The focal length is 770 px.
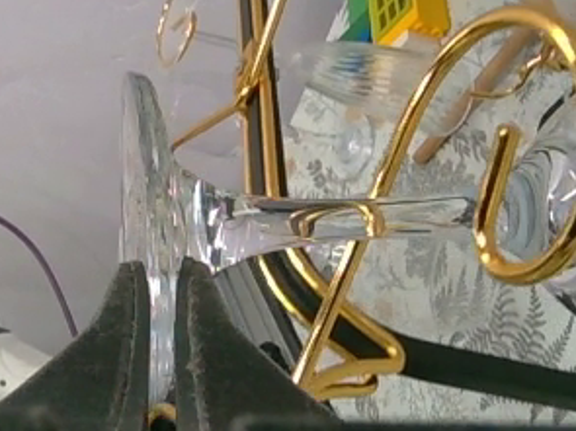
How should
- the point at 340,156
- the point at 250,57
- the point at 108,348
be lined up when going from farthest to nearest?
the point at 340,156
the point at 250,57
the point at 108,348

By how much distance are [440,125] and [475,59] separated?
0.190ft

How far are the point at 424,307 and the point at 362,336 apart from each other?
0.394 m

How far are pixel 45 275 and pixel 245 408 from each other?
0.921 meters

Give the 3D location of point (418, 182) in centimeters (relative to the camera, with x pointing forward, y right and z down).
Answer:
(65.9, 10.6, -2.8)

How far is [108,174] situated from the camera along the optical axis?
2.949ft

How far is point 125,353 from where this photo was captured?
0.094 m

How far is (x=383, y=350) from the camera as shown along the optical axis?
9.53 inches

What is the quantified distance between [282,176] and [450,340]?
14.14 inches

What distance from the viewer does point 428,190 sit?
647 mm

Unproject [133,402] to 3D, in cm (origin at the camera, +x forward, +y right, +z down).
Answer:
(8.0, -1.6, 2.0)

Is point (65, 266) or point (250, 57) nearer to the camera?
point (250, 57)

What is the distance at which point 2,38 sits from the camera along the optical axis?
2.529ft

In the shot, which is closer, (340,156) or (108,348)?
(108,348)

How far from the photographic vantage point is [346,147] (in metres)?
0.764

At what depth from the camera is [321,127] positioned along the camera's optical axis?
0.827 metres

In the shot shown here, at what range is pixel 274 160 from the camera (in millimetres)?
274

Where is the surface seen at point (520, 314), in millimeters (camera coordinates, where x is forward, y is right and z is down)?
(539, 152, 65)

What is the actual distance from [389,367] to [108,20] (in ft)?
2.145

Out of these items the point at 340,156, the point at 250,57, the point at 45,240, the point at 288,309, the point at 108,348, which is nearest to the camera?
the point at 108,348

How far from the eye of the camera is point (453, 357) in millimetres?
257

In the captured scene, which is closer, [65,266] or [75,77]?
[75,77]

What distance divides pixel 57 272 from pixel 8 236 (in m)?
0.082
